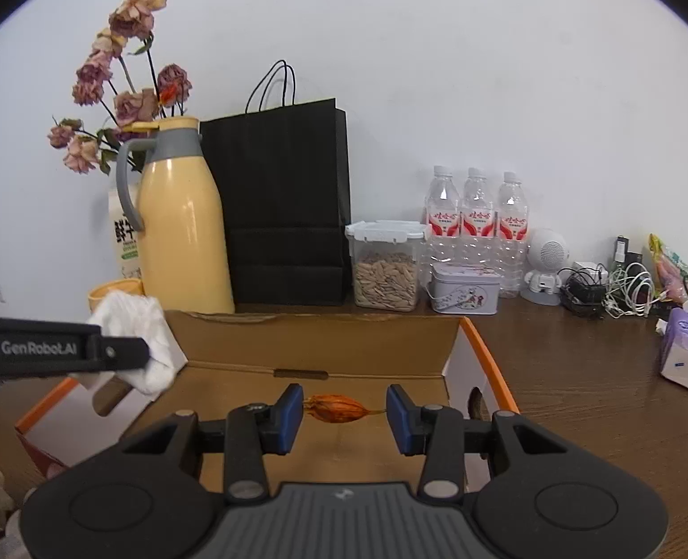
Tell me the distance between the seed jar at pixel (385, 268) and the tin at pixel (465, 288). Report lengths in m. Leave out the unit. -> 0.125
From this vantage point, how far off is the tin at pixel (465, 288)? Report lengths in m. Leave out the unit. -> 0.478
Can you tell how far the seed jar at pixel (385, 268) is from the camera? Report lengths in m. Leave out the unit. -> 0.490
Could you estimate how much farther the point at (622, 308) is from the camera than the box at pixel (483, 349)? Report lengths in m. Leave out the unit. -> 0.229
